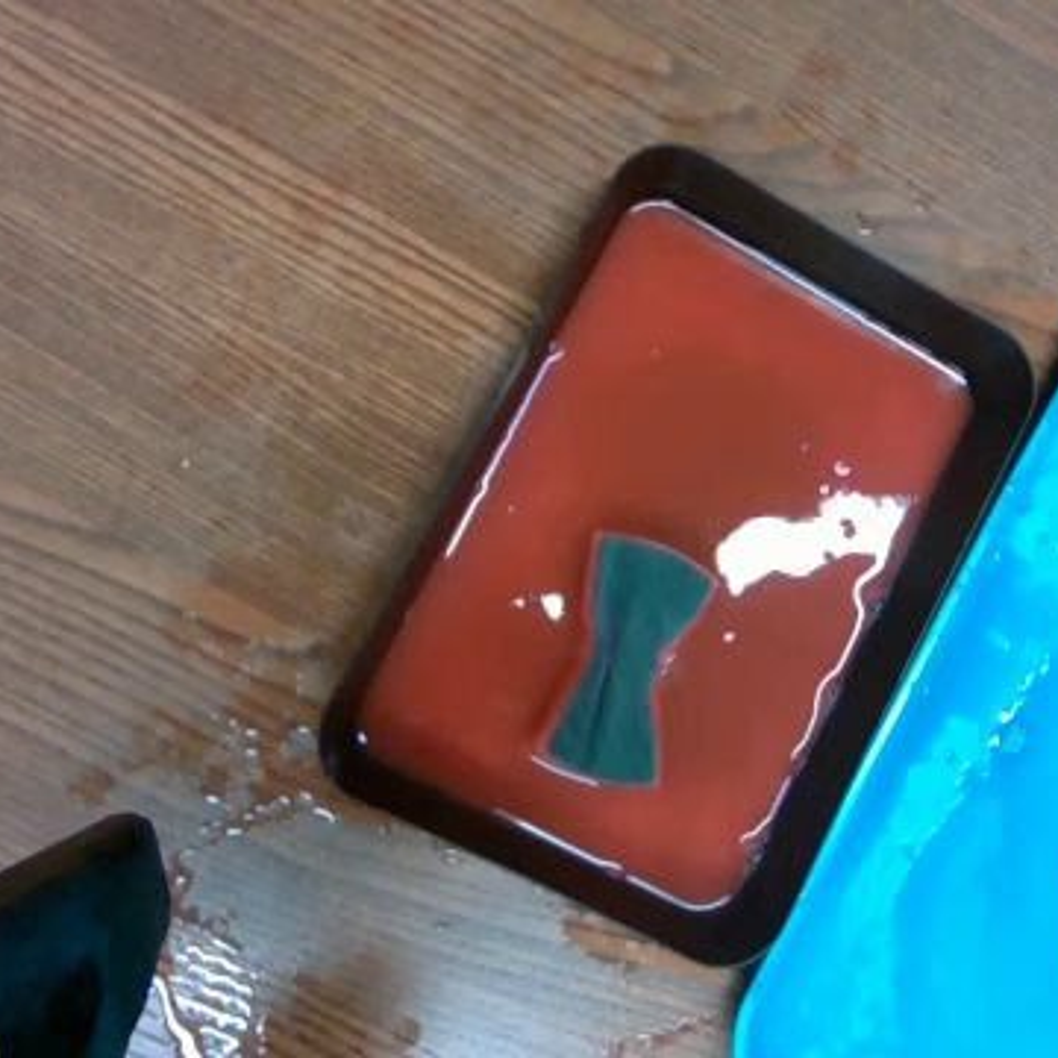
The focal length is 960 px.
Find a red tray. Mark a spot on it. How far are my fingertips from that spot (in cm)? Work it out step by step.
Where the fingertips would meet: pixel (621, 869), depth ≈ 9.5 cm
Red tray: pixel (712, 383), depth ≈ 39.7 cm
Forward = object depth - fingertip depth = 39.7 - 9.5 = 30.2 cm
Right of the fingertips ≈ 3.5 cm
Down from the fingertips ≈ -9.5 cm
Distance = √(forward² + right² + down²) = √(30.2² + 3.5² + (-9.5)²) = 31.9 cm
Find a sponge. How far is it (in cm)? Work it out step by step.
Pixel: (624, 662)
Edge pixels: (599, 782), (659, 546)
Apparent size = √((659 - 599)² + (782 - 546)²) = 244 px
Real size ≈ 9.8 cm
Depth = focal length · real size / apparent size = 960 · 9.8 / 244 = 38.6 cm
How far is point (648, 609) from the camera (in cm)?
38.9
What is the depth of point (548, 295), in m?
0.39
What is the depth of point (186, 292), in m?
0.37
